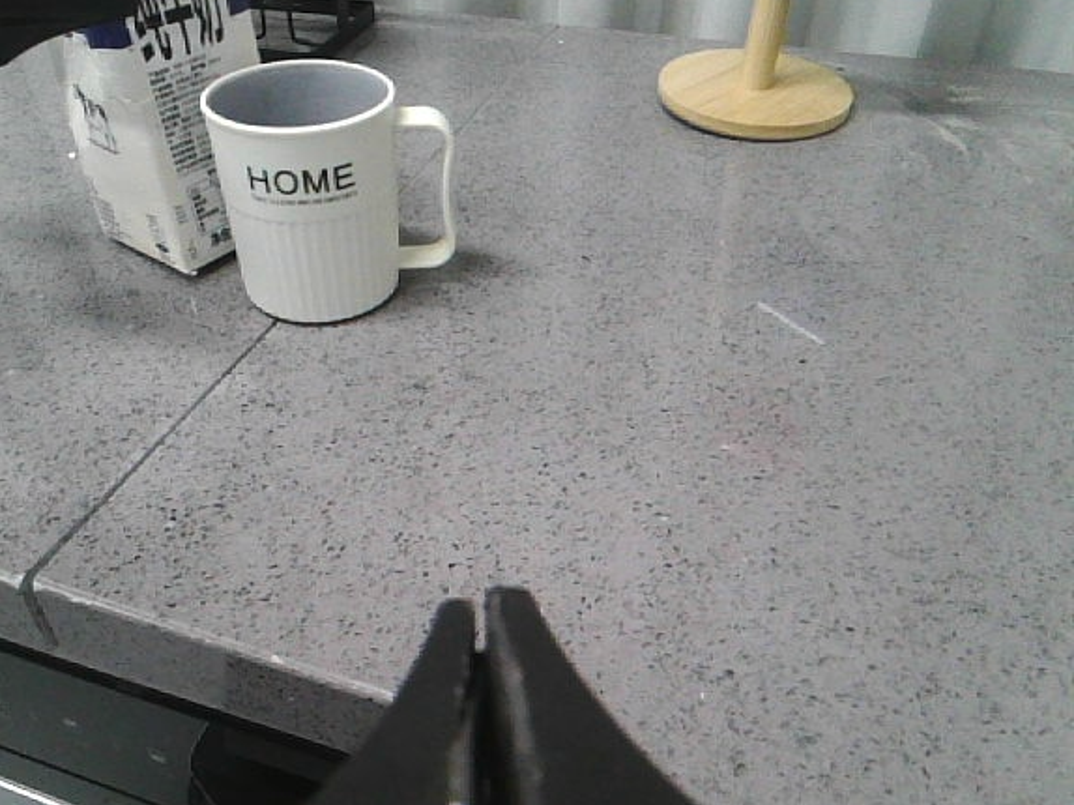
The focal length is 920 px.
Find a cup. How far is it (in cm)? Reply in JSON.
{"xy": [302, 131], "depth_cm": 36.8}
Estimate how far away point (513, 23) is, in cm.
77.2
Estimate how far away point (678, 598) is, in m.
0.306
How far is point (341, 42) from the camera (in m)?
0.725
